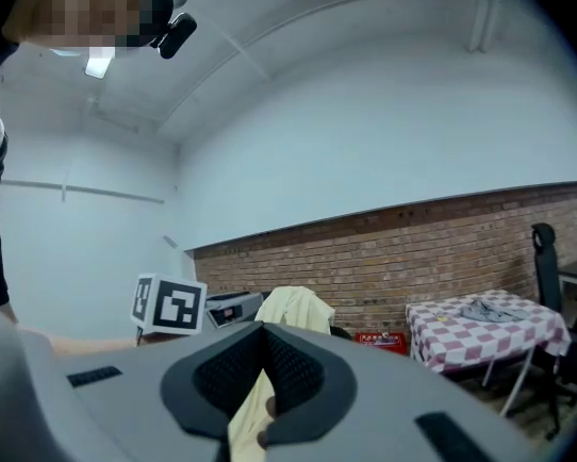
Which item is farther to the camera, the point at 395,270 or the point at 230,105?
the point at 230,105

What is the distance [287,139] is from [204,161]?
102.2 centimetres

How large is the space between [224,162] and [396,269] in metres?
1.714

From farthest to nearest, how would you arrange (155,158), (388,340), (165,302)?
(155,158)
(388,340)
(165,302)

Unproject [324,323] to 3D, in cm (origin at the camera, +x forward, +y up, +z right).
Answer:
(38.1, -23.8, 9.8)

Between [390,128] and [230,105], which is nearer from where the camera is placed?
[390,128]

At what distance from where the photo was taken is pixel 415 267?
2.939 feet

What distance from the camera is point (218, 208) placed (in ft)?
4.802

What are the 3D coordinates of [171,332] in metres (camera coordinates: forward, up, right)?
(0.122, -0.105, -0.120)

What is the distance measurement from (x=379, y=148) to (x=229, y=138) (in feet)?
4.441

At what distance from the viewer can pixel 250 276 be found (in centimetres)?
141.5

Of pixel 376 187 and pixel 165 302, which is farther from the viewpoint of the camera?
pixel 376 187

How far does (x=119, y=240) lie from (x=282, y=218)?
5.479ft

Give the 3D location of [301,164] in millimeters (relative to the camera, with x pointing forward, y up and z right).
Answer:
(1143, 481, 101)

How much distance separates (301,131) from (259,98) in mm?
701

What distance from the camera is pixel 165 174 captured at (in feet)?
5.614

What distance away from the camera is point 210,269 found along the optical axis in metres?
1.663

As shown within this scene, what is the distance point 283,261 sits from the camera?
1.291 metres

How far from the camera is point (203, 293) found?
16.6cm

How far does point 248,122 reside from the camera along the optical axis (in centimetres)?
139.1

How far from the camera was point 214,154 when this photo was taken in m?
1.560

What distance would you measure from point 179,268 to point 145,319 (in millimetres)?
1931

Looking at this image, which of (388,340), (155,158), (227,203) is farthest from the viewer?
(155,158)
